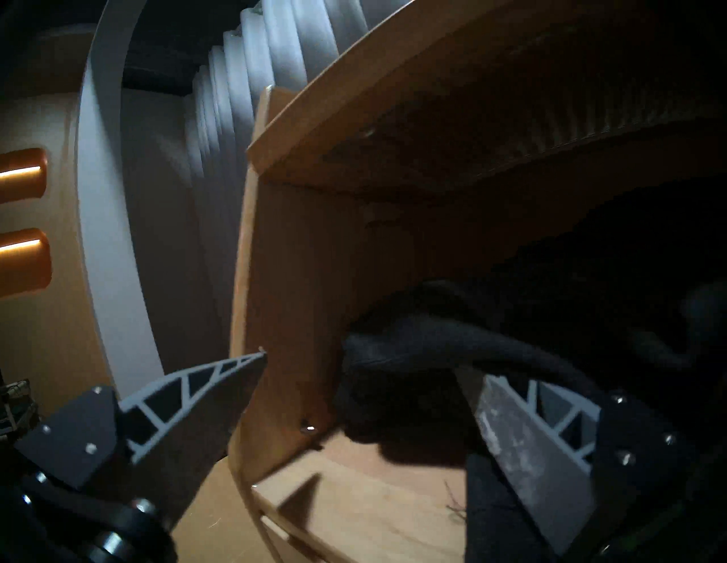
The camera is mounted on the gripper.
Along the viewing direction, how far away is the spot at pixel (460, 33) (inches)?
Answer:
2.9 inches
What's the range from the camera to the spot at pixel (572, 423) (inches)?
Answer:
2.4 inches
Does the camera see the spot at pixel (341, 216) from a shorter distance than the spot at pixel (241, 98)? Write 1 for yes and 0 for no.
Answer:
1
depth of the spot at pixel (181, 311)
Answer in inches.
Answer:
78.3 inches
